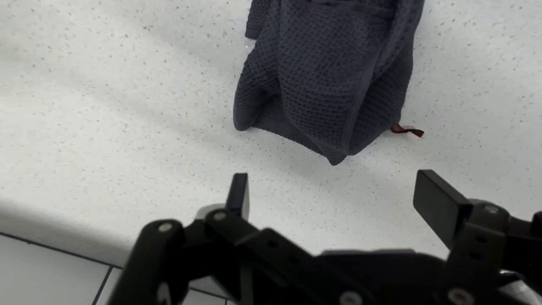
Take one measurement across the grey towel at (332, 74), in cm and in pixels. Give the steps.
Real span ≈ 13.2 cm
Edge pixels: (245, 60), (407, 87)
Span in pixels = √((407 − 245)² + (87 − 60)²) = 164 px
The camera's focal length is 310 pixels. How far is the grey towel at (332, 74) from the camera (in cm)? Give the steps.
Depth = focal length × real span / span in pixels = 310 × 13.2 / 164 = 25.0 cm
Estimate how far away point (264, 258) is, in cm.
8.6
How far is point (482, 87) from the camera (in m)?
0.299
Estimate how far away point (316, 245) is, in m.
0.436
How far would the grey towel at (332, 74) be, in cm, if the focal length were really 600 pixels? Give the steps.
Depth = focal length × real span / span in pixels = 600 × 13.2 / 164 = 48.3 cm
